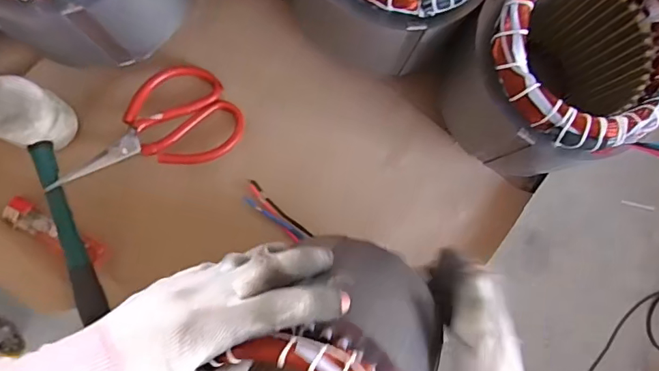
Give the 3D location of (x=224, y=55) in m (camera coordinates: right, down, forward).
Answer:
(-0.095, -0.120, 0.471)

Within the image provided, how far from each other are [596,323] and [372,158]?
43.98 inches

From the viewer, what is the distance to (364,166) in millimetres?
471

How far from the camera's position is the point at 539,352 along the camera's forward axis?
4.241 feet

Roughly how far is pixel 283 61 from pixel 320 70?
0.04 m

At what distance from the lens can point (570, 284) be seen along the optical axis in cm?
130.3

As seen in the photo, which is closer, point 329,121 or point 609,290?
point 329,121

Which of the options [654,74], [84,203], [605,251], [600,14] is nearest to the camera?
[654,74]

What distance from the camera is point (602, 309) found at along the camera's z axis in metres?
1.25

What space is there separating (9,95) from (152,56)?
0.396ft

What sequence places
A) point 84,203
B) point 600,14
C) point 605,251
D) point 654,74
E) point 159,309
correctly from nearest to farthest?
point 159,309, point 654,74, point 600,14, point 84,203, point 605,251

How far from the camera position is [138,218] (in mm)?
452

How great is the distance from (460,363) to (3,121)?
1.195 ft

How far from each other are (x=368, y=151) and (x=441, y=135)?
0.07 m

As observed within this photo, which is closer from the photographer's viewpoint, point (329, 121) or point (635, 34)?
point (635, 34)

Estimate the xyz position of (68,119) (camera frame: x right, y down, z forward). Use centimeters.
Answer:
(-21.2, -5.3, 42.8)

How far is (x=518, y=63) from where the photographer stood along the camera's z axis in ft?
1.03

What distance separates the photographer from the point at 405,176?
467 millimetres

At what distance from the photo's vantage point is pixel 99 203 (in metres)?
0.44

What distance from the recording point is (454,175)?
1.487 ft

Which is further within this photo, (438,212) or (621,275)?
(621,275)

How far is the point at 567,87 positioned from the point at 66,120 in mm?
442

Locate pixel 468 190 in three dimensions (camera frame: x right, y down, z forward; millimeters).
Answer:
(131, 5, 450)
